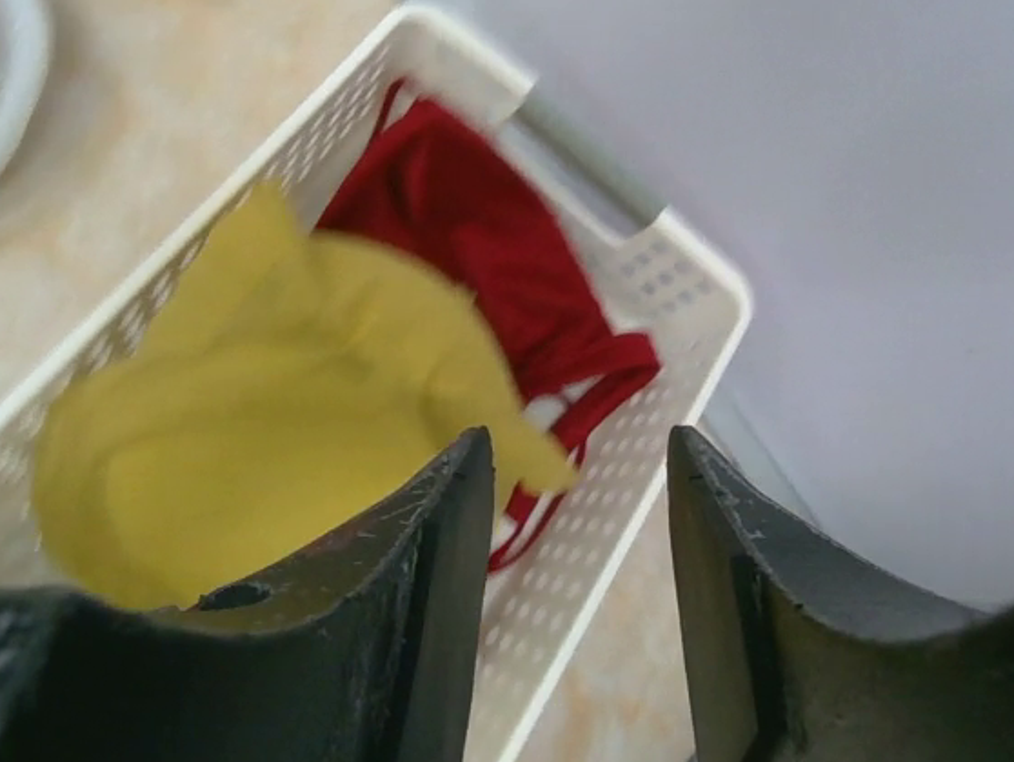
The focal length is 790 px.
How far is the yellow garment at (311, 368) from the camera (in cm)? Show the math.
Real size ≈ 15.4 cm
Edge pixels: (36, 453), (481, 316)
Size in the image = sqrt((481 - 36)^2 + (453 - 316)^2) = 466 px
Distance = focal length * real size / size in the image = 790 * 15.4 / 466 = 26.1 cm
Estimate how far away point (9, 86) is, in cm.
30.3
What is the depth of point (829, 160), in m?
0.334
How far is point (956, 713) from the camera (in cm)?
3.9
